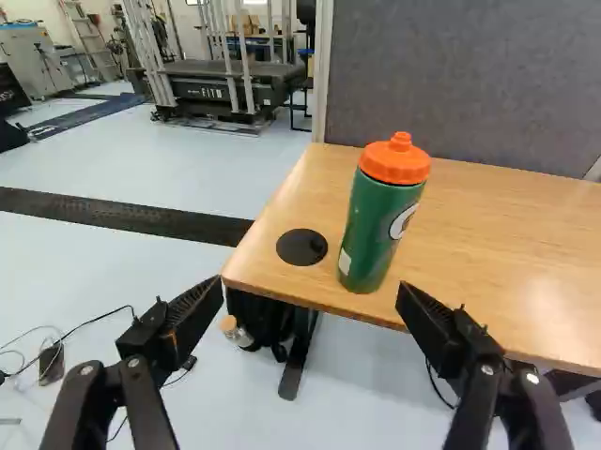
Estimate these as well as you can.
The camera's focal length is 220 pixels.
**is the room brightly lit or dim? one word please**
bright

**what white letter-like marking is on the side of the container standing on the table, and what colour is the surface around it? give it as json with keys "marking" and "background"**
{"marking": "g", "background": "green"}

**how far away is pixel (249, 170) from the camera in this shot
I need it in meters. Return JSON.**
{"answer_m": 2.06}

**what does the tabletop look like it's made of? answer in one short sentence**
it looks like it's made of wood.

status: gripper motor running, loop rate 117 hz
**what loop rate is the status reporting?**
117 hz

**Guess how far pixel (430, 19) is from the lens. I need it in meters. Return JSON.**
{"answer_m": 0.50}

